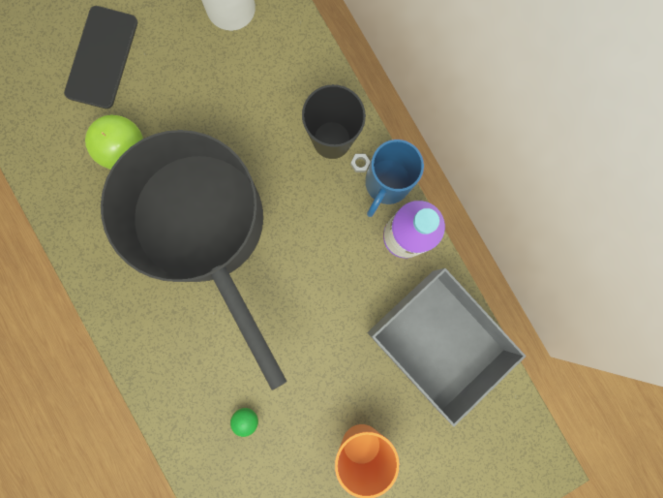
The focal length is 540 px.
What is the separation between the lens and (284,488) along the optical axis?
2.587 feet

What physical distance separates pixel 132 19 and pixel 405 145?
0.47 meters

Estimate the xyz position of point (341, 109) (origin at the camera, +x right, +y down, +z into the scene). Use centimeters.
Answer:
(1.5, -20.4, 78.6)

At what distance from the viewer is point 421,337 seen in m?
0.81

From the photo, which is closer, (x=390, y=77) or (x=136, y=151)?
(x=136, y=151)

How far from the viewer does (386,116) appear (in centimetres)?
149.0

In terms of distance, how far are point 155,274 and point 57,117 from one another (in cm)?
31.4

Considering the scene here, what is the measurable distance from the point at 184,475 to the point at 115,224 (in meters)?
0.37

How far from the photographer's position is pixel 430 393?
2.629 ft

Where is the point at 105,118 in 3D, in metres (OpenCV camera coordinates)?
(-0.316, -0.183, 0.766)

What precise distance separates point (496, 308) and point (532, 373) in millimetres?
200

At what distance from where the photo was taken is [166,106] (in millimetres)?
834

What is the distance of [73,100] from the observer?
0.83 metres

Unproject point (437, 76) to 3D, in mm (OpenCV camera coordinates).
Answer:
(237, -384, 1181)

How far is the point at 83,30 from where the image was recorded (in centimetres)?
83.4

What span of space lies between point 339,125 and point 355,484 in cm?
52.1

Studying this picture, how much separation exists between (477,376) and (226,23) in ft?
2.16

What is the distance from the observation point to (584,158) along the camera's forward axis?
82.5 cm

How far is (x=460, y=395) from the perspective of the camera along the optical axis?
0.79 m
